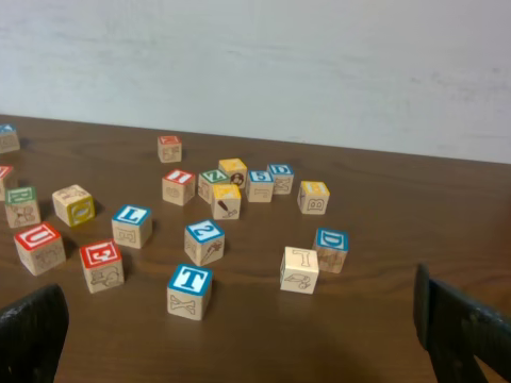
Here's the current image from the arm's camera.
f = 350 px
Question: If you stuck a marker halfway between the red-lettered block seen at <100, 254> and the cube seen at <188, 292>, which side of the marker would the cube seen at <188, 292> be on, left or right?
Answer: Right

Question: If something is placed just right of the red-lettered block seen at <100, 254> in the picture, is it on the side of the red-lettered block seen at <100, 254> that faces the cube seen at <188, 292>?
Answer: Yes

